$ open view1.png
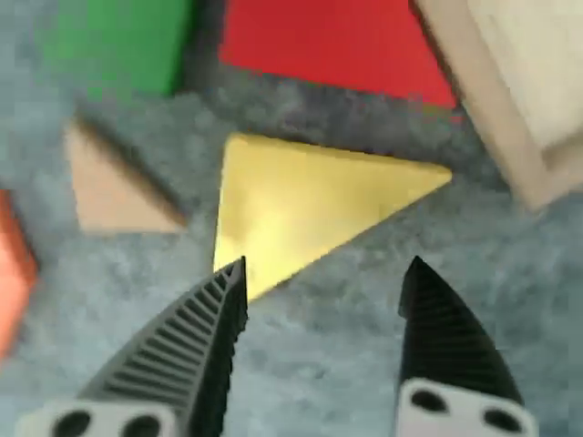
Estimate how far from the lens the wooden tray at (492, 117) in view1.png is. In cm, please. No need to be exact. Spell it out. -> Twelve centimetres.
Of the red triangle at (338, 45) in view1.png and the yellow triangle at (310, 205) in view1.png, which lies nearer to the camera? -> The red triangle.
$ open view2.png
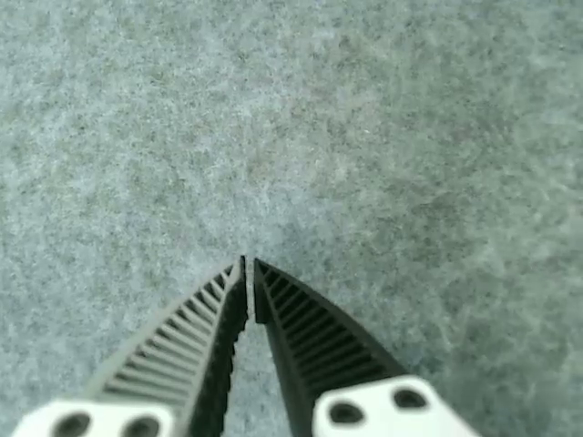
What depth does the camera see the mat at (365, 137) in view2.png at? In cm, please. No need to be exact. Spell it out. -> Sixteen centimetres.
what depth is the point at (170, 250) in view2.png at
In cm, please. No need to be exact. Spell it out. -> Sixteen centimetres.
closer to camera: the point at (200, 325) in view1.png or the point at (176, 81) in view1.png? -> The point at (200, 325) in view1.png.
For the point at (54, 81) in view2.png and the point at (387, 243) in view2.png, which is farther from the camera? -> The point at (54, 81) in view2.png.
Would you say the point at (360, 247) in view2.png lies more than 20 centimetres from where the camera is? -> No.
